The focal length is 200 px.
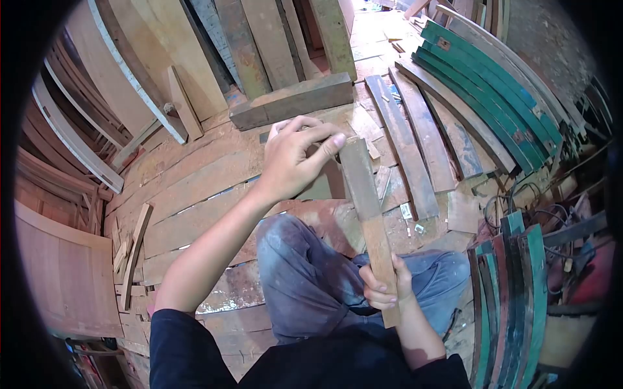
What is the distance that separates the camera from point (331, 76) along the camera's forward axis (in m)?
0.80

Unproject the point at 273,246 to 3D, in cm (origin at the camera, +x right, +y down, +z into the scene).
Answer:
(-10.8, 13.2, 45.5)

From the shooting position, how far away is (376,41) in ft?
3.60

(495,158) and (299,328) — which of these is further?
(495,158)

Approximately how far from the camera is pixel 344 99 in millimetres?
857

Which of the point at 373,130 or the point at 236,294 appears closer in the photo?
the point at 236,294

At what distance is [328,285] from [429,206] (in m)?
0.45

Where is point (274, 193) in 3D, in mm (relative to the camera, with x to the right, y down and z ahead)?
(-53, 3, 236)

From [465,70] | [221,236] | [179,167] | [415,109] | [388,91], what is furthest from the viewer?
[179,167]

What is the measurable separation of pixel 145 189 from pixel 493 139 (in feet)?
6.56

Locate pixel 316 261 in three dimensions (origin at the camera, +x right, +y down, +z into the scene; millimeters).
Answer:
(-4, 185, 498)

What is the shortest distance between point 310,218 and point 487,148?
817 mm

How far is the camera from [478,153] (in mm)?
627

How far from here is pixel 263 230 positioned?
1.563 ft

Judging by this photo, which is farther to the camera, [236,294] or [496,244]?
[236,294]

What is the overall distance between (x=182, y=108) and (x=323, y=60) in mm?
889

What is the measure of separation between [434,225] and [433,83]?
646mm

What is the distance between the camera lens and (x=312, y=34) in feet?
3.20

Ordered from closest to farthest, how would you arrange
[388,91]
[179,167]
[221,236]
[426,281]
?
[221,236] < [426,281] < [388,91] < [179,167]

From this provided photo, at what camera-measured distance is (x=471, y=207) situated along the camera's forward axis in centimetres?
64.1

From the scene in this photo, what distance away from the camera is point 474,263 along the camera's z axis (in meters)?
0.55

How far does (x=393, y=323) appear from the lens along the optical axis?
278 millimetres

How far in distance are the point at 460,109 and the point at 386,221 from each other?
596 mm
